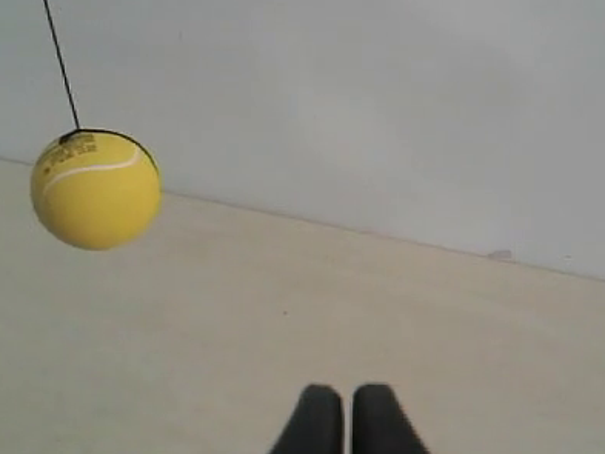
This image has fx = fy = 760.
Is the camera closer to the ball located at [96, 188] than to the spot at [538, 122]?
yes
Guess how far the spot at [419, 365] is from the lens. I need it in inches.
21.6 inches
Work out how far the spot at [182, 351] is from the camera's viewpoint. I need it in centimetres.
59.3 centimetres
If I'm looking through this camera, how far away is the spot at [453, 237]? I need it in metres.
0.664 metres
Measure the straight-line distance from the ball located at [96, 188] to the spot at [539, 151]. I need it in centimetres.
36.1 centimetres
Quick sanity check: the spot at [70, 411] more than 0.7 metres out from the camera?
no
